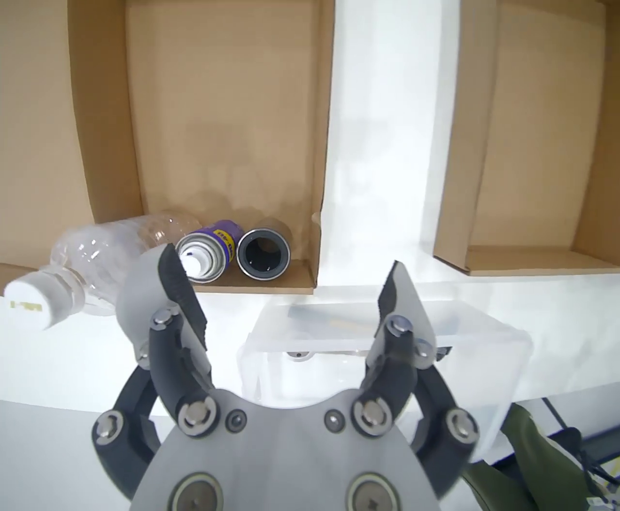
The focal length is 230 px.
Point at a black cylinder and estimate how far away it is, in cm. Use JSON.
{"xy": [263, 250], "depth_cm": 23.9}
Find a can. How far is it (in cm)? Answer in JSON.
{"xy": [205, 252], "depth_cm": 18.2}
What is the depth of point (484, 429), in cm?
26.9
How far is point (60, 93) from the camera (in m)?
0.181
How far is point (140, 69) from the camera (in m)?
0.227
